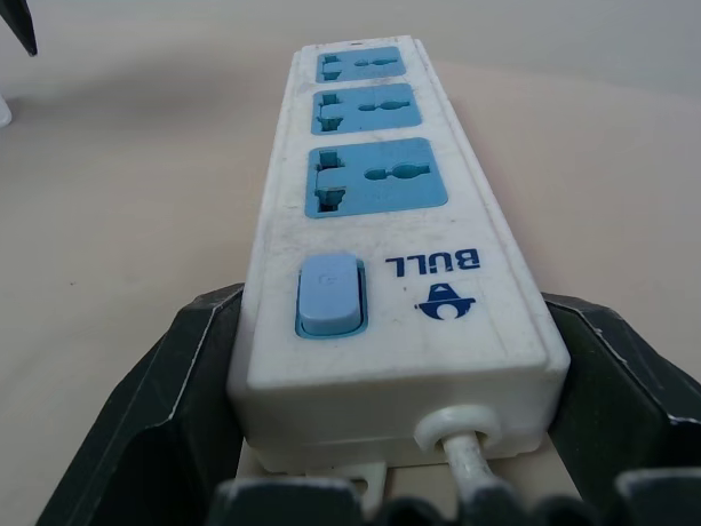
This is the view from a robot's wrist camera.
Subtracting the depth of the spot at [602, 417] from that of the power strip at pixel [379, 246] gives 2.3 cm.
